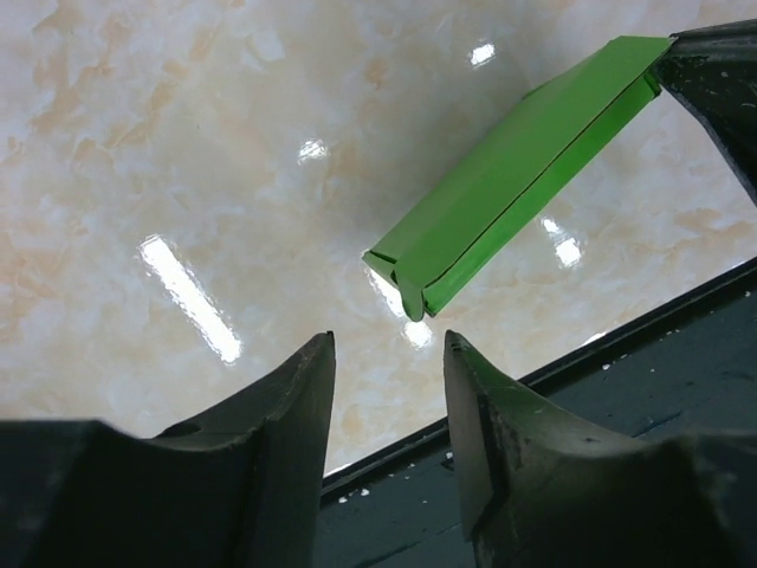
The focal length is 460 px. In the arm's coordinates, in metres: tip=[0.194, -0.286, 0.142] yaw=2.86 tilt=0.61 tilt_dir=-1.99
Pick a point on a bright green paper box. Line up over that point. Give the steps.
Bright green paper box: at (569, 117)
Where the gripper would land: (368, 258)
Offset right in the picture ≈ 0.070 m
Offset up in the picture ≈ 0.071 m
Picture right, in the arm's axes = (cos(yaw), sin(yaw)) = (cos(2.86), sin(2.86)) = (-0.961, 0.278)
Picture up, in the arm's axes = (-sin(yaw), cos(yaw)) = (-0.278, -0.961)
Move = offset right × picture right + offset up × picture up = 0.070 × (-0.961, 0.278) + 0.071 × (-0.278, -0.961) = (-0.087, -0.049) m
New position = tip + move = (0.194, -0.286) + (-0.087, -0.049) = (0.107, -0.335) m
Length of the move = √((-0.087)² + (-0.049)²) = 0.100 m
Lined up before the move (within 0.02 m)? 0.100 ≥ 0.02, so no
